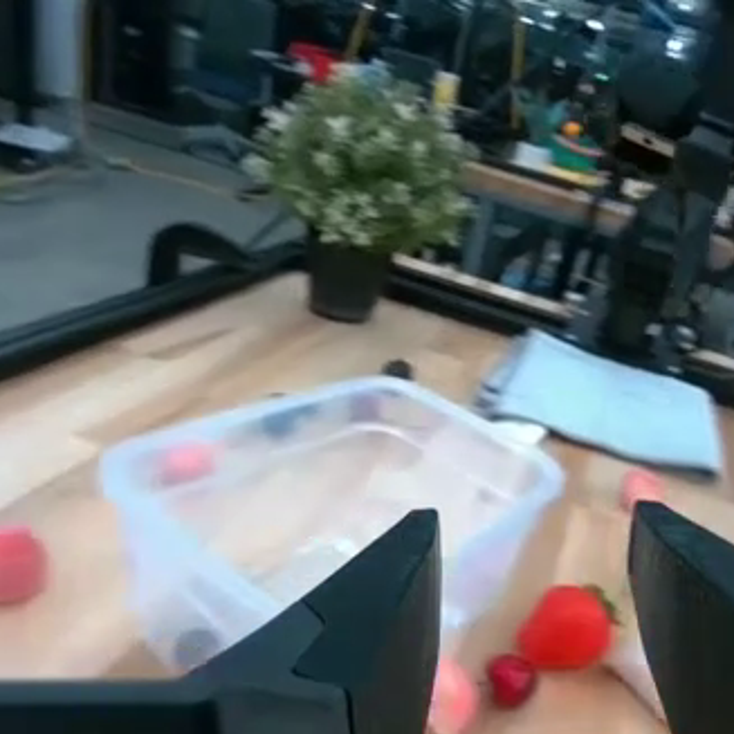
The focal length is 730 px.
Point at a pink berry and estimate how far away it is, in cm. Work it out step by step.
Pixel: (5, 560)
Endpoints: (3, 529), (8, 603)
Apparent size = √((8 − 3)² + (603 − 529)²) = 74 px
Actual size ≈ 3.0 cm
Distance = focal length × actual size / apparent size = 730 × 3.0 / 74 = 29.6 cm
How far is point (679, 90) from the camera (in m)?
0.345
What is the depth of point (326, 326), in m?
0.660
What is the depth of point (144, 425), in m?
0.439
